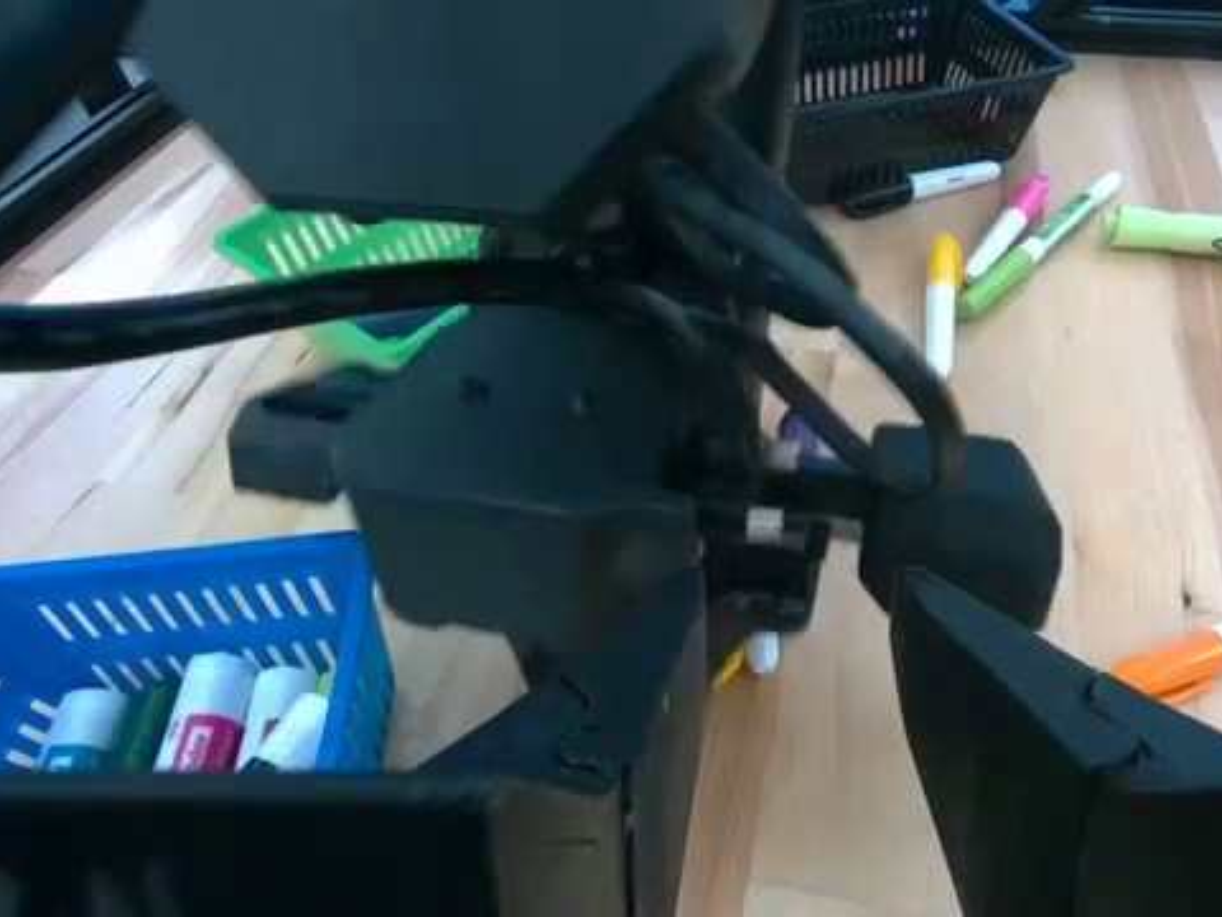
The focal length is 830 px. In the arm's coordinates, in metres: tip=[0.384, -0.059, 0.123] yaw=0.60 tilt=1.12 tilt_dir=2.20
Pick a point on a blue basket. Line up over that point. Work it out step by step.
Blue basket: at (29, 632)
Where the gripper would land: (805, 911)
Offset right in the picture ~ -0.201 m
Offset up in the picture ~ 0.055 m
Picture right, in the arm's axes = (cos(yaw), sin(yaw)) = (cos(0.60), sin(0.60)) = (0.825, 0.565)
Picture up, in the arm's axes = (-sin(yaw), cos(yaw)) = (-0.565, 0.825)
Move = offset right * picture right + offset up * picture up = -0.201 * (0.825, 0.565) + 0.055 * (-0.565, 0.825) = (-0.197, -0.068) m
Goal = tip + move = (0.384, -0.059) + (-0.197, -0.068) = (0.187, -0.127) m
Distance to move = sqrt((-0.197)**2 + (-0.068)**2) = 0.208 m
Lined up before the move (within 0.02 m)? 0.208 >= 0.02, so no
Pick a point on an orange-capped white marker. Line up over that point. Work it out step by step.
Orange-capped white marker: at (1172, 673)
Where the gripper would land: (805, 911)
Offset right in the picture ~ 0.107 m
Offset up in the picture ~ 0.055 m
Picture right, in the arm's axes = (cos(yaw), sin(yaw)) = (cos(0.60), sin(0.60)) = (0.825, 0.565)
Picture up, in the arm's axes = (-sin(yaw), cos(yaw)) = (-0.565, 0.825)
Move = offset right * picture right + offset up * picture up = 0.107 * (0.825, 0.565) + 0.055 * (-0.565, 0.825) = (0.057, 0.106) m
Goal = tip + move = (0.384, -0.059) + (0.057, 0.106) = (0.441, 0.047) m
Distance to move = sqrt(0.057**2 + 0.106**2) = 0.120 m
Lined up before the move (within 0.02 m)? 0.120 >= 0.02, so no
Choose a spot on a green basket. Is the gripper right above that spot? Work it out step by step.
Green basket: at (283, 243)
Where the gripper would land: (805, 911)
Offset right in the picture ~ -0.189 m
Offset up in the picture ~ 0.223 m
Picture right, in the arm's axes = (cos(yaw), sin(yaw)) = (cos(0.60), sin(0.60)) = (0.825, 0.565)
Picture up, in the arm's axes = (-sin(yaw), cos(yaw)) = (-0.565, 0.825)
Move = offset right * picture right + offset up * picture up = -0.189 * (0.825, 0.565) + 0.223 * (-0.565, 0.825) = (-0.282, 0.077) m
Goal = tip + move = (0.384, -0.059) + (-0.282, 0.077) = (0.102, 0.018) m
Distance to move = sqrt((-0.282)**2 + 0.077**2) = 0.292 m
Lined up (within 0.02 m)? 0.292 >= 0.02, so no
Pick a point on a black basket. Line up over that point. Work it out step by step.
Black basket: at (879, 126)
Where the gripper would land: (805, 911)
Offset right in the picture ~ 0.054 m
Offset up in the picture ~ 0.309 m
Picture right, in the arm's axes = (cos(yaw), sin(yaw)) = (cos(0.60), sin(0.60)) = (0.825, 0.565)
Picture up, in the arm's axes = (-sin(yaw), cos(yaw)) = (-0.565, 0.825)
Move = offset right * picture right + offset up * picture up = 0.054 * (0.825, 0.565) + 0.309 * (-0.565, 0.825) = (-0.130, 0.285) m
Goal = tip + move = (0.384, -0.059) + (-0.130, 0.285) = (0.254, 0.226) m
Distance to move = sqrt((-0.130)**2 + 0.285**2) = 0.313 m
Lined up before the move (within 0.02 m)? 0.313 >= 0.02, so no
